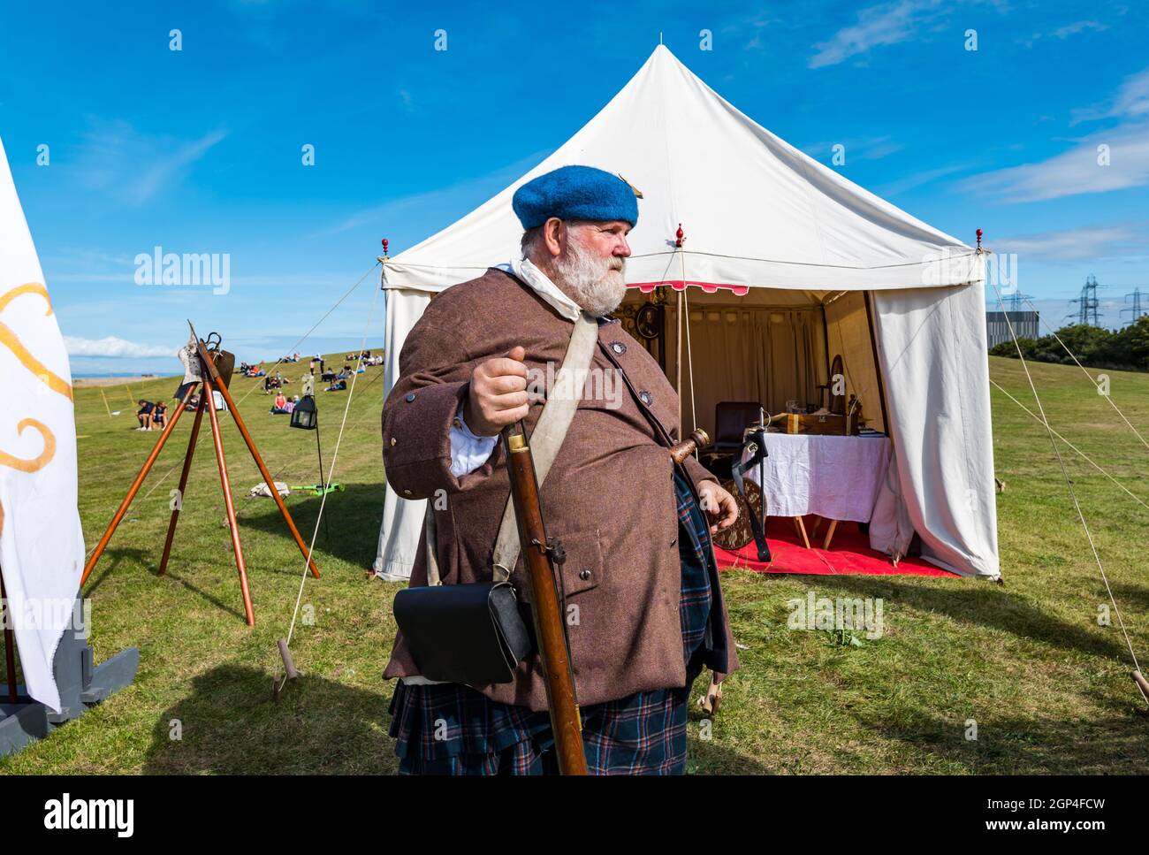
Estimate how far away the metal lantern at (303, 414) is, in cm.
631.6
